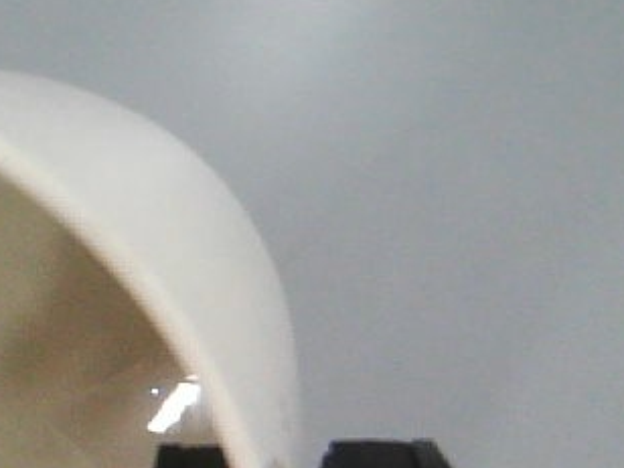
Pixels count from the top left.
- How far are the spot at x=406, y=462 and the spot at x=256, y=387 from each other? [cm]
- They're about 1.8 cm apart.
- How far are the spot at x=270, y=394 and the spot at x=159, y=387 from each other? [cm]
- They're about 6.8 cm apart.
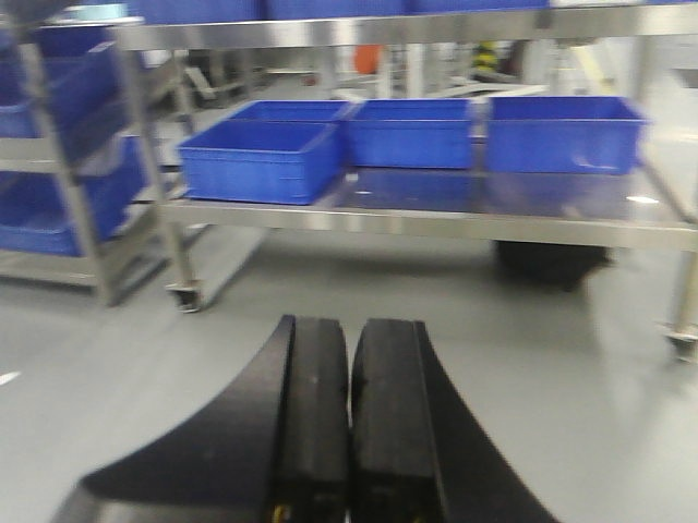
- How far are the spot at x=598, y=487 and the spot at x=31, y=227 from each other? [cm]
- They're about 184.0 cm apart.
- How far are the spot at x=252, y=22 and the spot at x=581, y=254 from each other? [cm]
- They're about 117.9 cm apart.
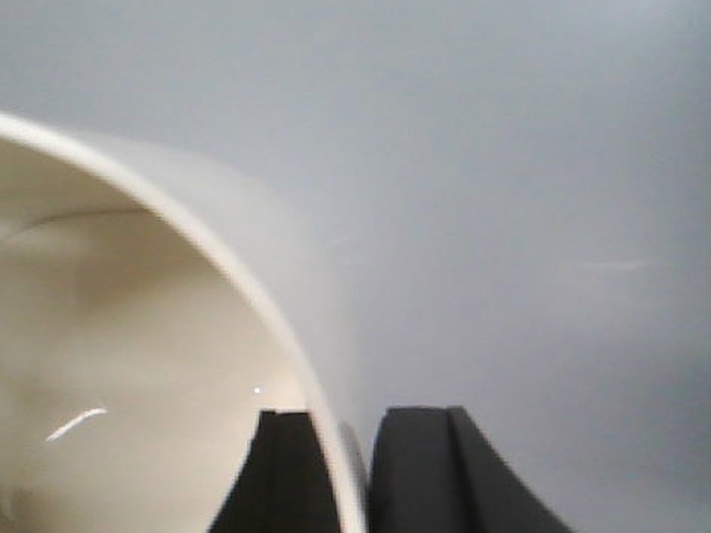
- How far are the spot at x=240, y=512 and the spot at x=338, y=479 from each other? [cm]
- They're about 1.2 cm apart.
- How far are the spot at x=56, y=291 and the spot at x=311, y=482 from each other? [cm]
- They're about 9.5 cm apart.
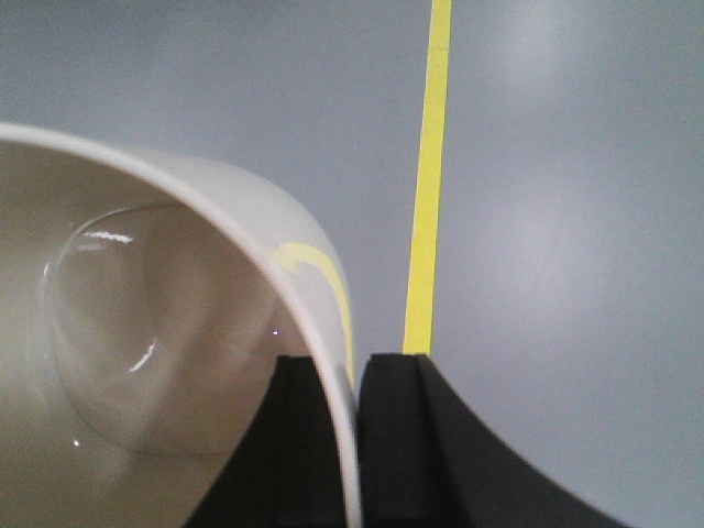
- How far are the spot at x=587, y=95 and the spot at x=331, y=264 from each other? [cm]
- They're about 146.7 cm apart.
- How far are the spot at x=80, y=47 and the spot at x=382, y=512 from each other? [cm]
- They're about 184.3 cm apart.
